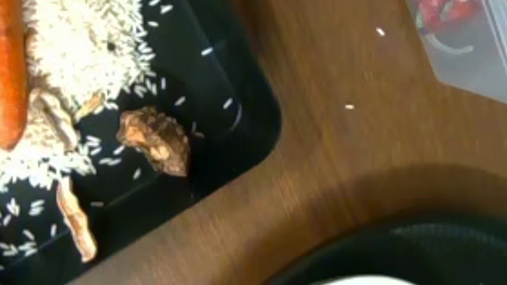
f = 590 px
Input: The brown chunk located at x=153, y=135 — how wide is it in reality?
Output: 2.5 centimeters
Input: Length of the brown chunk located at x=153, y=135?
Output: 4.2 centimeters
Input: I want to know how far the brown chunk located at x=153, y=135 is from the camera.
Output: 30.6 centimeters
